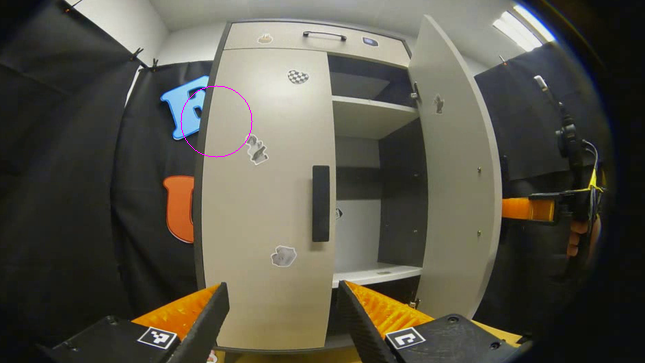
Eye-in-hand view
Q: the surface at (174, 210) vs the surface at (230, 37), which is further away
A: surface at (174, 210)
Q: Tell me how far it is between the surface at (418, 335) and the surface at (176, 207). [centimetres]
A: 90.3
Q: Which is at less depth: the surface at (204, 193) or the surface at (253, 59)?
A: surface at (204, 193)
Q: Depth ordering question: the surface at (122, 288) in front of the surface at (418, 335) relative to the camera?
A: no
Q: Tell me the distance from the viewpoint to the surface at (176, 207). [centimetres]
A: 72.0
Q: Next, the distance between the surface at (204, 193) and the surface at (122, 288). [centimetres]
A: 75.7
